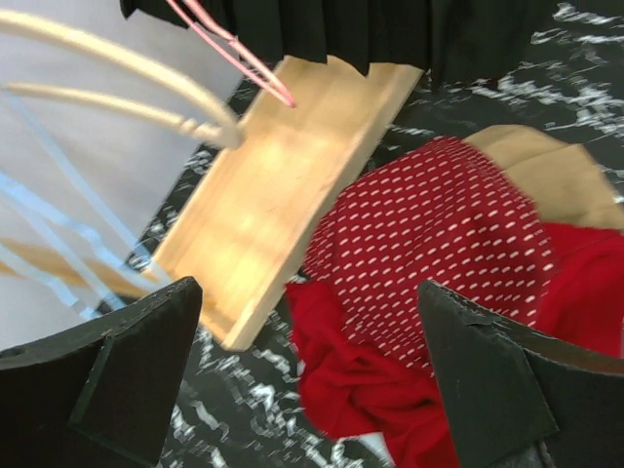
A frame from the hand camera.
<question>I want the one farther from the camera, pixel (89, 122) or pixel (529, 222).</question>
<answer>pixel (89, 122)</answer>
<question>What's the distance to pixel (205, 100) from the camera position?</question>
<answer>21.2cm</answer>
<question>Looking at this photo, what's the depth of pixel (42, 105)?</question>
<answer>54.0cm</answer>
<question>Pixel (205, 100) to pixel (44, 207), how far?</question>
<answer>54.1cm</answer>
